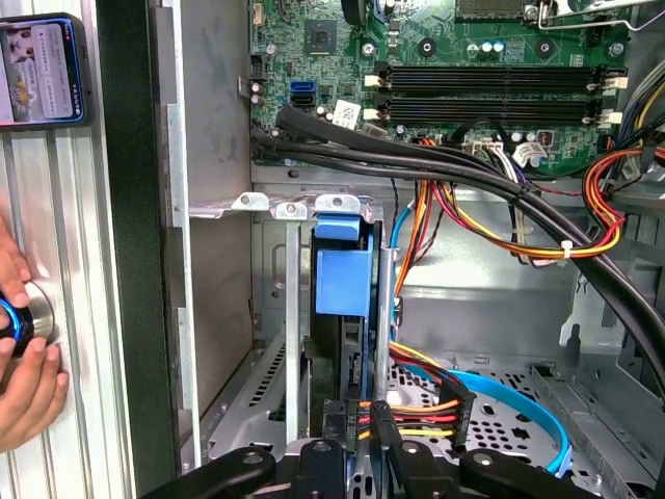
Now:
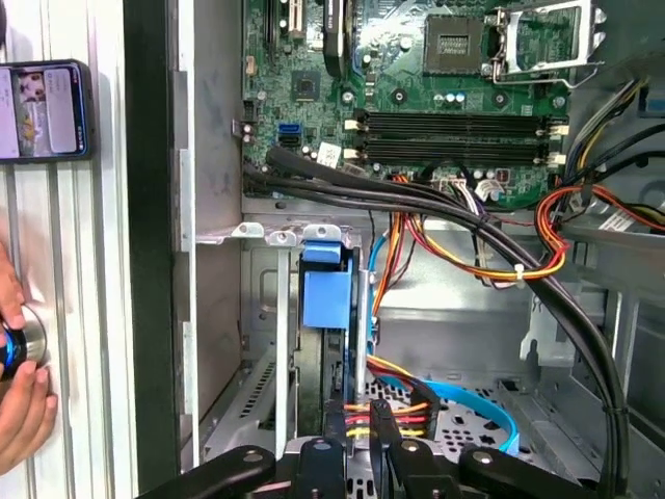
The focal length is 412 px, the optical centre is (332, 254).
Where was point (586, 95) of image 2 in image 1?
[649, 40]
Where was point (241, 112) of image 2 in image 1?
[248, 69]
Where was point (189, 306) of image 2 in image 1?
[184, 289]
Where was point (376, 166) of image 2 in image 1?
[400, 129]
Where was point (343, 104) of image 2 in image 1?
[363, 58]
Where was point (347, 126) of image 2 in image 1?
[367, 82]
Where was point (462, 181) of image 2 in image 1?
[499, 144]
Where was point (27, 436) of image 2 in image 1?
[36, 412]
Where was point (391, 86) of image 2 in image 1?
[417, 36]
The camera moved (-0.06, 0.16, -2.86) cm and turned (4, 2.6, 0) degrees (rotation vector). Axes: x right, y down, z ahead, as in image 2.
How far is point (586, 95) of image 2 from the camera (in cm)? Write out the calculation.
In image 1: (649, 40)
Lens distortion: small
Without the rotation = (649, 40) rotated by (-4, -2.6, 0) degrees = (611, 81)
Shift in x = 611 − 586 = 25 px
Pixels from centre = 611 − 332 = 279 px
Depth = (focal length × move right − pixels from centre × move ahead) / shift = (412 × (-0.06) − 279 × (-2.86)) / 25 = (-24.72 − (-797.94)) / 25 = 773.22 / 25 = 30.9 cm
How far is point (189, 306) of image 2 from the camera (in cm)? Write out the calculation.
In image 1: (184, 289)
Lens distortion: small
Without the rotation = (184, 289) rotated by (-4, -2.6, 0) degrees = (161, 319)
Shift in x = 161 − 189 = -28 px
Pixels from centre = 161 − 332 = -171 px
Depth = (focal length × move right − pixels from centre × move ahead) / shift = (412 × (-0.06) − (-171) × (-2.86)) / (-28) = (-24.72 − 489.06) / (-28) = -513.78 / (-28) = 18.3 cm
